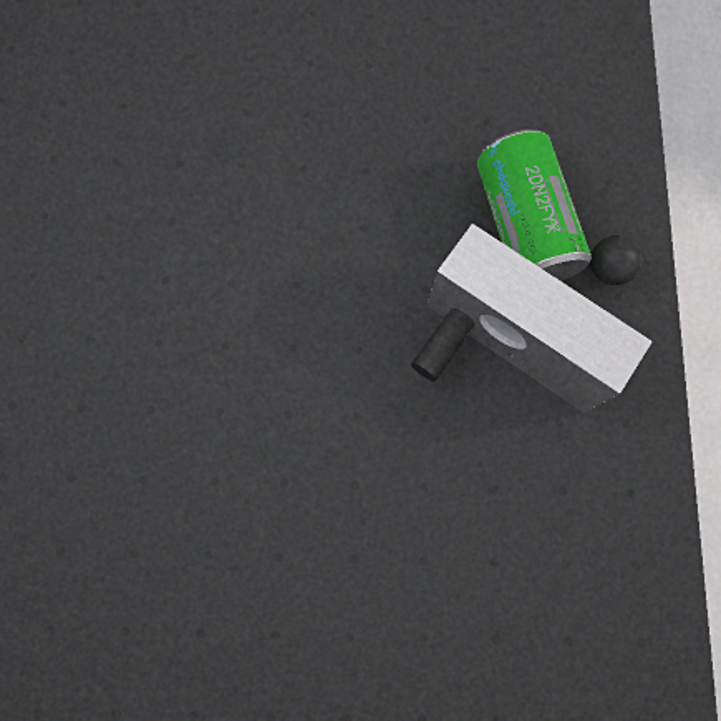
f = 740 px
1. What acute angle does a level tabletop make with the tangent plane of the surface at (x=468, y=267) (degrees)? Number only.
0
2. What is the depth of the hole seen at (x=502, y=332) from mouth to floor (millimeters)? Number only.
5
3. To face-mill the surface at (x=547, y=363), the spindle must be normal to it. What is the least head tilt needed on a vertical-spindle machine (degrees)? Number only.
90
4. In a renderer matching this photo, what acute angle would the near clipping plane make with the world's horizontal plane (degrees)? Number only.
14
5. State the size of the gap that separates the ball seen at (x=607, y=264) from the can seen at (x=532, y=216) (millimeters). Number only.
7
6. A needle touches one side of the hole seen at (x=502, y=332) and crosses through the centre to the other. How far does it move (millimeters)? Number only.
43
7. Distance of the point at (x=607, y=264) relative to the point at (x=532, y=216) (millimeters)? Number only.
79
